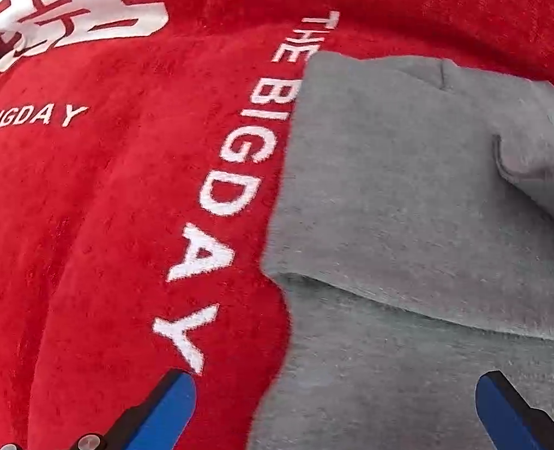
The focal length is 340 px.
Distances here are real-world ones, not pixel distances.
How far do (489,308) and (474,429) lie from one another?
5.6cm

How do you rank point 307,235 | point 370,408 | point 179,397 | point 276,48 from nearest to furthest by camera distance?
point 179,397, point 370,408, point 307,235, point 276,48

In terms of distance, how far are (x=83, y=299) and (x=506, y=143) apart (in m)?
0.28

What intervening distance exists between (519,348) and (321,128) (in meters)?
0.15

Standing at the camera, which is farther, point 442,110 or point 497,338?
point 442,110

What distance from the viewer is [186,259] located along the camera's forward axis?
17.8 centimetres

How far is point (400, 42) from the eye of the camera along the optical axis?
0.784 ft

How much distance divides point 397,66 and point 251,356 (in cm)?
20.6

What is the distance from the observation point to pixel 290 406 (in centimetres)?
12.3

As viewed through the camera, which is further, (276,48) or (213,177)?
(276,48)

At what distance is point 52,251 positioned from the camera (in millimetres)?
225

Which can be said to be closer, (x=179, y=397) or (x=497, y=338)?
(x=179, y=397)

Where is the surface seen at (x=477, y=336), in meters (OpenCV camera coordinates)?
(0.090, 0.049, 0.127)

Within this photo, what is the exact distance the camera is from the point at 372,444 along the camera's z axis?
0.11 metres

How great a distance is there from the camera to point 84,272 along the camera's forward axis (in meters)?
0.20

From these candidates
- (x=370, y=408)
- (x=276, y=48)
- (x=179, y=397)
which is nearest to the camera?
(x=179, y=397)

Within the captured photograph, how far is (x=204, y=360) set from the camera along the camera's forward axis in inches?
5.99

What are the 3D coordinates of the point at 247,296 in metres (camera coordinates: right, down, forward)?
(-0.014, 0.034, 0.161)

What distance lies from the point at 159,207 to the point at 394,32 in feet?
0.75

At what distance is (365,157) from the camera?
166 mm

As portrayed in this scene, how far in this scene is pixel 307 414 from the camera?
0.400 feet

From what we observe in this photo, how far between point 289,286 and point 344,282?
2.7 centimetres

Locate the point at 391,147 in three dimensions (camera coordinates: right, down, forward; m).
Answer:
(0.059, -0.042, 0.168)
